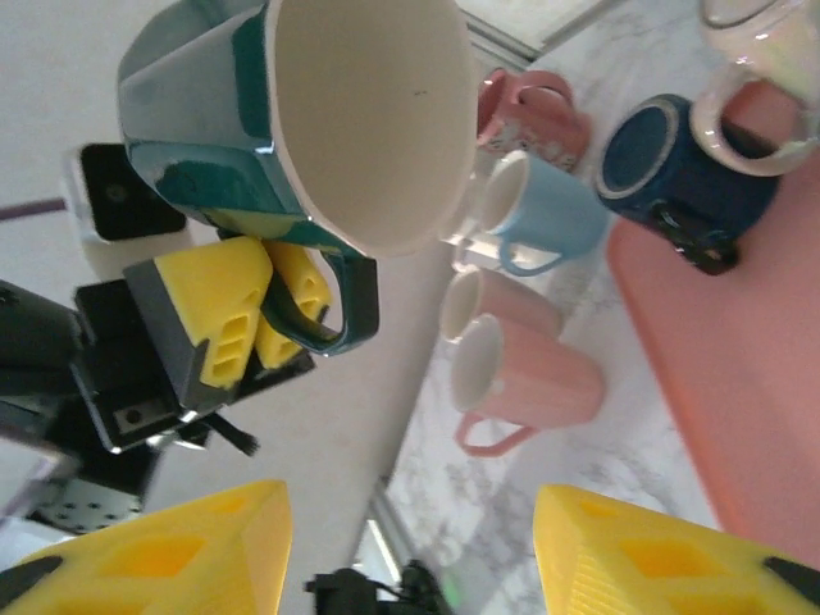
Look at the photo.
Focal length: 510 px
Prompt: If an ultrasonic sensor beside the lens pinged both, which echo would return first: the navy mug at column 668, row 162 or the light blue mug at column 549, row 213?
Response: the navy mug

Prompt: Which side of the navy mug at column 668, row 162 is its near side to the gripper, right or left, as the camera sees it?
Response: left

